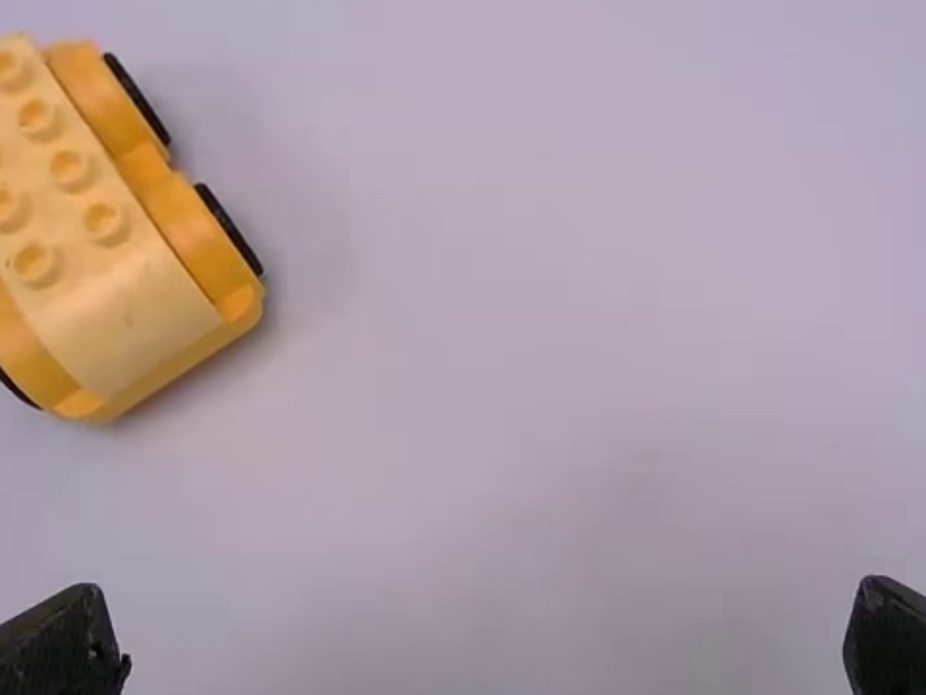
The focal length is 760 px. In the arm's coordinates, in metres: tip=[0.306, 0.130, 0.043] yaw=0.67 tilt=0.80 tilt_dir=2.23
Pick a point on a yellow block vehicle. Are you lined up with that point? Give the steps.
Yellow block vehicle: pixel (31, 166)
Spot straight below the gripper: (478, 624)
Offset right in the picture: about -0.095 m
Offset up in the picture: about 0.092 m
Picture right, in the arm's axes = (cos(yaw), sin(yaw)) = (cos(0.67), sin(0.67)) = (0.784, 0.621)
Picture up, in the arm's axes = (-sin(yaw), cos(yaw)) = (-0.621, 0.784)
Move = offset right * picture right + offset up * picture up = -0.095 * (0.784, 0.621) + 0.092 * (-0.621, 0.784) = (-0.132, 0.013) m
Goal = tip + move = (0.306, 0.130) + (-0.132, 0.013) = (0.174, 0.143) m
Distance to move = sqrt((-0.132)^2 + 0.013^2) = 0.133 m
Lined up (within 0.02 m)? 0.133 >= 0.02, so no
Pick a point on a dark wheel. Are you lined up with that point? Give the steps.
Dark wheel: pixel (112, 60)
Spot straight below the gripper: (478, 624)
Offset right in the picture: about -0.090 m
Offset up in the picture: about 0.130 m
Picture right, in the arm's axes = (cos(yaw), sin(yaw)) = (cos(0.67), sin(0.67)) = (0.784, 0.621)
Picture up, in the arm's axes = (-sin(yaw), cos(yaw)) = (-0.621, 0.784)
Move = offset right * picture right + offset up * picture up = -0.090 * (0.784, 0.621) + 0.130 * (-0.621, 0.784) = (-0.151, 0.046) m
Goal = tip + move = (0.306, 0.130) + (-0.151, 0.046) = (0.155, 0.176) m
Distance to move = sqrt((-0.151)^2 + 0.046^2) = 0.158 m
Lined up (within 0.02 m)? 0.158 >= 0.02, so no
